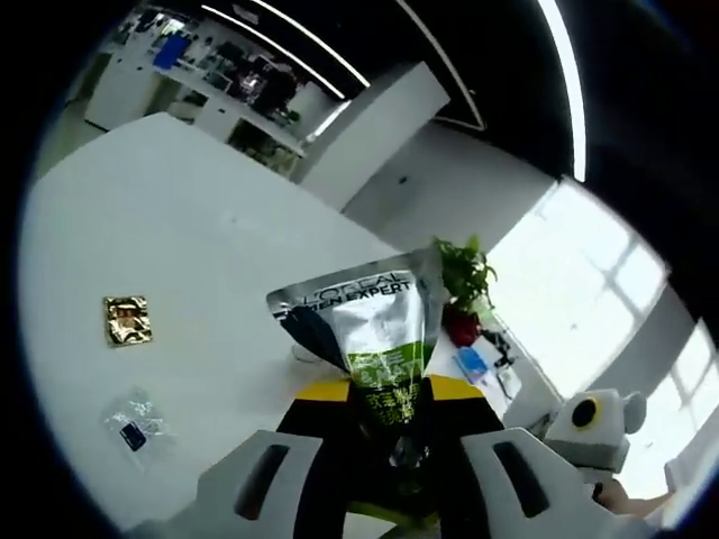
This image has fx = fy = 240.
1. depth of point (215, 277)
Somewhere near 29.4 cm.
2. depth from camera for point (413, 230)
Depth: 284.3 cm.
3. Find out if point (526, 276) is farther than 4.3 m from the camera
nope
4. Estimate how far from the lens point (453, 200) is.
I'd estimate 264.2 cm.
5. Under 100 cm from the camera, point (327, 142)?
nope
